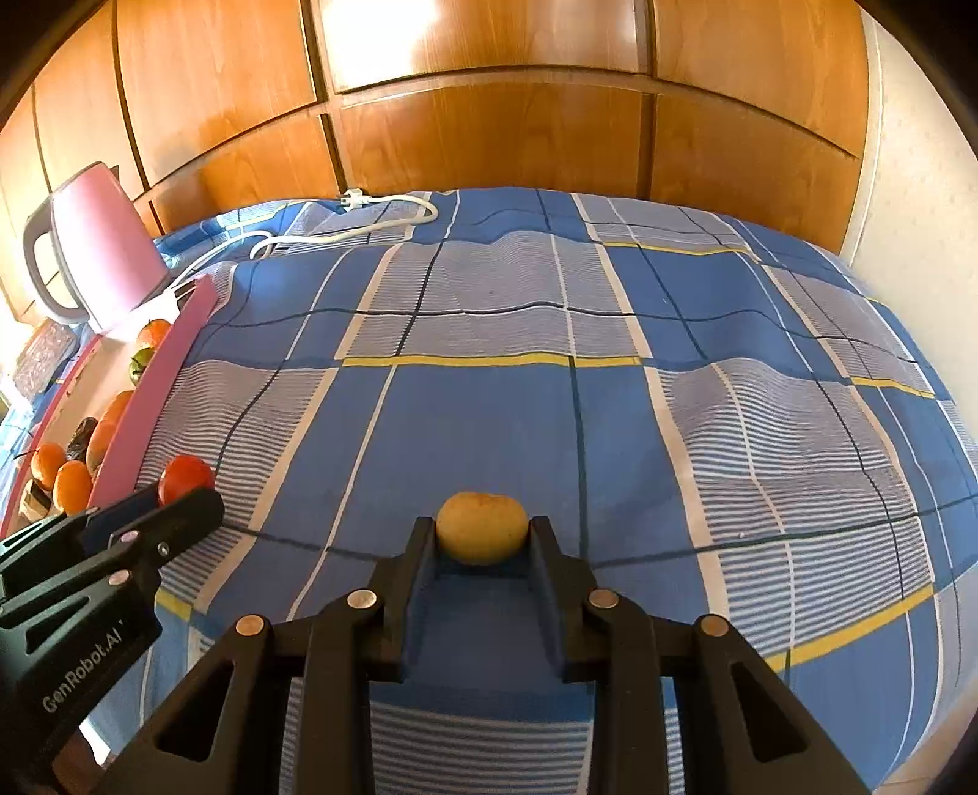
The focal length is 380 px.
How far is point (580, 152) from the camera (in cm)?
34.6
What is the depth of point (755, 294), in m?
0.21
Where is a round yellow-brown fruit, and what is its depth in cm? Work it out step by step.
Location: (480, 528)
Opposite edges: (436, 528), (527, 528)
Size in pixels = 527 - 436 = 91 px
Real size ≈ 2.8 cm
Distance = focal length * real size / size in pixels = 380 * 2.8 / 91 = 11.7 cm
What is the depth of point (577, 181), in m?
0.38
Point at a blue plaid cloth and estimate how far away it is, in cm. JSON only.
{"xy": [721, 426], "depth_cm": 14.2}
